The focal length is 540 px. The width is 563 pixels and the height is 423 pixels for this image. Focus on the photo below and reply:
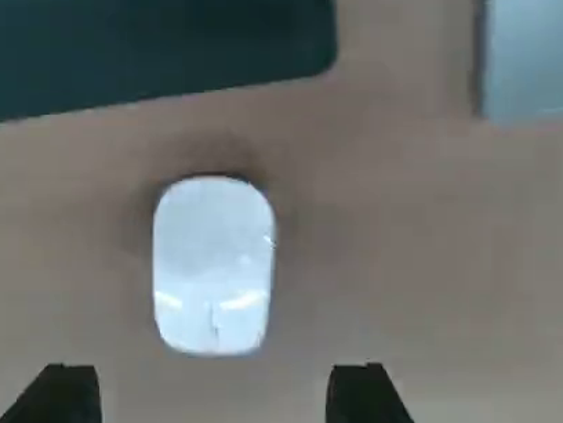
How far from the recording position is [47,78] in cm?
22.9

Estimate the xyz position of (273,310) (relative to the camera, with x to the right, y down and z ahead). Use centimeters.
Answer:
(-0.5, 5.5, 29.9)

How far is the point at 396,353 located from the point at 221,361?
104mm

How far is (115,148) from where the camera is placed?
24.8cm

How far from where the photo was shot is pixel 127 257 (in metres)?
0.28

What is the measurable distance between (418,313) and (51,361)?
21.9 cm

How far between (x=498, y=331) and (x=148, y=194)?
20.9 centimetres

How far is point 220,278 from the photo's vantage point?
259 millimetres

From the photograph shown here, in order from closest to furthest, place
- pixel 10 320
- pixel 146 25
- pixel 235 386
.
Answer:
pixel 146 25 < pixel 10 320 < pixel 235 386

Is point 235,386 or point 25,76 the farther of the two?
point 235,386

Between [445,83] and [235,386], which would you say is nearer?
[445,83]

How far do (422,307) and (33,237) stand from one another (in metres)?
0.21

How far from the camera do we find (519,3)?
213 millimetres

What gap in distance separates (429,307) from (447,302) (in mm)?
10

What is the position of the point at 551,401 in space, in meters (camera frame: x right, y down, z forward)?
(0.167, 0.118, 0.340)

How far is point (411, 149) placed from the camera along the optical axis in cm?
25.2

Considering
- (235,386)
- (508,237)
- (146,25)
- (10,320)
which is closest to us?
(146,25)

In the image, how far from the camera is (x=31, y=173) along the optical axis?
253 mm

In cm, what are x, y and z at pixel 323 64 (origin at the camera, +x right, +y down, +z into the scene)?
(1.8, -6.3, 23.0)

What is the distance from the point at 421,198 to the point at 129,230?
5.81 inches

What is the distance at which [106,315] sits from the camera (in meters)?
0.30

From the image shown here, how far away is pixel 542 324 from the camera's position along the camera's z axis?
1.008 feet

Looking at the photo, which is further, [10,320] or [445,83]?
[10,320]
